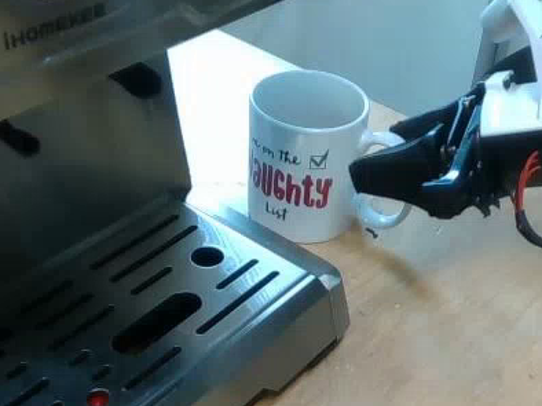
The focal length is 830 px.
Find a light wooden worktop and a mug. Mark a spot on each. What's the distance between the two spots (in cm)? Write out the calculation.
Light wooden worktop: at (524, 394), depth ~ 51.0 cm
Mug: at (301, 153), depth ~ 54.1 cm
Offset across the image ~ 20.7 cm
Depth offset = 54.1 - 51.0 = 3.1 cm
Distance = sqrt(offset across the image**2 + depth offset**2) = sqrt(20.7**2 + 3.1**2) = 20.9 cm
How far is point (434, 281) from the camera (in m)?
0.58
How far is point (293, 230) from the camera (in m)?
0.59
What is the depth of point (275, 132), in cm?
53.7
